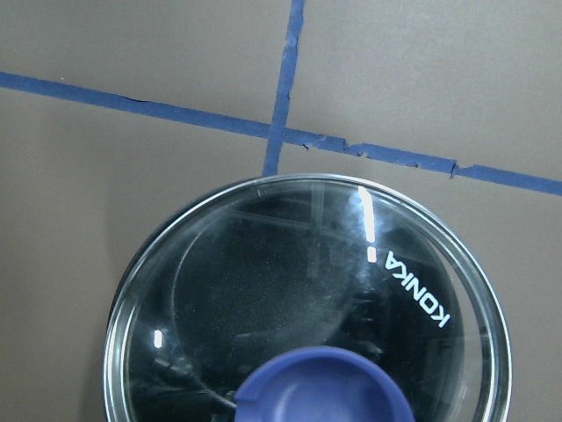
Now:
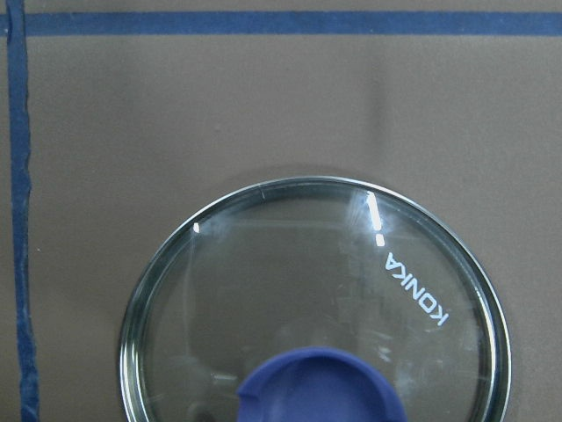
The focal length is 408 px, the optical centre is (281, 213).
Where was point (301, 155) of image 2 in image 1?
out of view
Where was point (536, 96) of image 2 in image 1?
[9, 128]
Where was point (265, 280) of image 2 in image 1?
out of view
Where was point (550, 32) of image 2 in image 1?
[23, 89]
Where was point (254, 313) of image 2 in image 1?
out of view
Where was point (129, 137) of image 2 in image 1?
out of view
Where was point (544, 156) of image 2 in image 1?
[11, 168]
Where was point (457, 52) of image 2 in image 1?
out of view
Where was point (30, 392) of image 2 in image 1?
out of view
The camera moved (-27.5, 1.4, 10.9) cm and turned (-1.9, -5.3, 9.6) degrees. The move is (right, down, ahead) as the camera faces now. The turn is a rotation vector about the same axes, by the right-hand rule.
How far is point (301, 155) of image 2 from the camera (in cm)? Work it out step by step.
In image 1: out of view, so can't triangulate
Depth: about 18.3 cm
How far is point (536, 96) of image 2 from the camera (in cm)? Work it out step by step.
In image 1: (9, 128)
Lens distortion: small
With the camera's turn undone = (9, 128) rotated by (1.9, 5.3, -9.6) degrees = (48, 160)
Shift in x = 48 - 536 = -488 px
Pixels from centre = 48 - 281 = -233 px
Depth = (focal length * move right - pixels from centre * move ahead) / shift = (408 * (-27.5) - (-233) * 10.9) / (-488) = (-11220 - (-2539.7)) / (-488) = -8680.3 / (-488) = 17.8 cm
